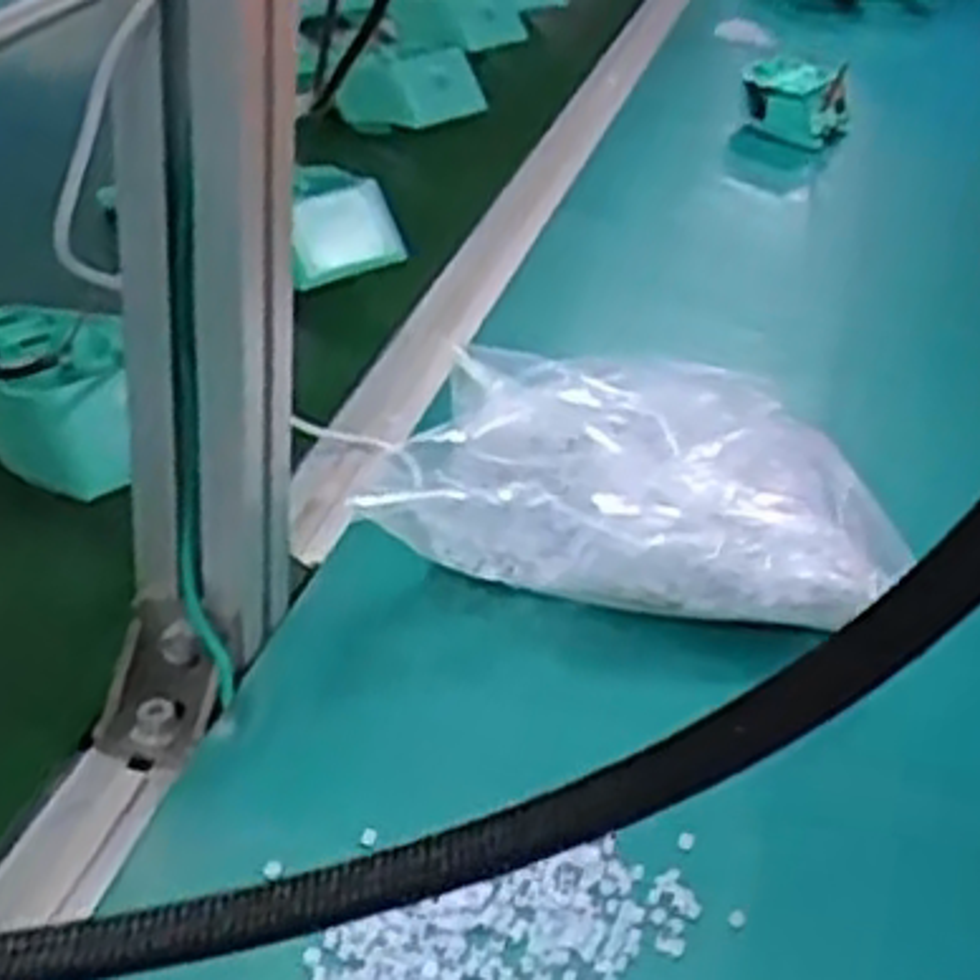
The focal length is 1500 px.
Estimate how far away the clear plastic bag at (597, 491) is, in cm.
61.8
